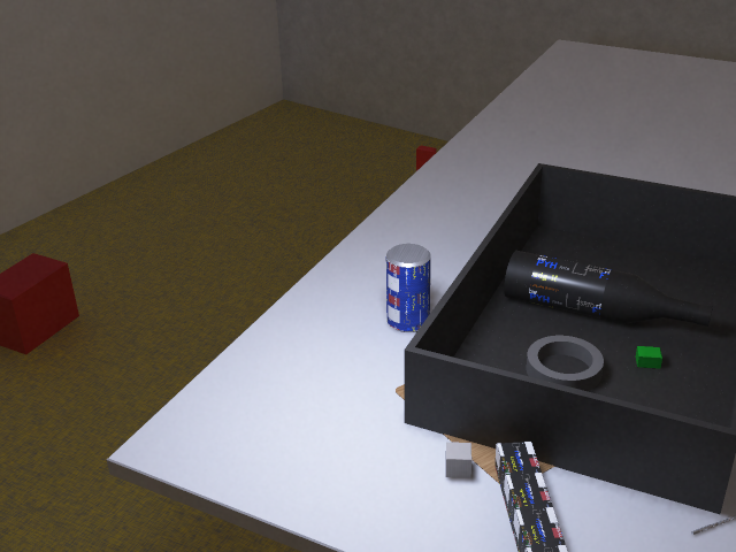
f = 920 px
The block at x=649, y=357 is how far from the camera?

1.29 m

the spot at x=269, y=458 vs the can at x=407, y=286, which is further away

The can at x=407, y=286

Estimate depth: the spot at x=664, y=496.

1.10 m

Depth check: which is nearer the camera, the spot at x=457, y=286 or the spot at x=29, y=518?

The spot at x=457, y=286

What is the depth value of the spot at x=542, y=351?

1.32 m

Can you estimate how far the spot at x=269, y=458 is from the can at x=407, y=286?

0.33 m

I'm wondering how far the spot at x=542, y=351 is from the block at x=649, y=357.

0.15 m

Depth estimate for the spot at x=546, y=245, please.

1.61 m

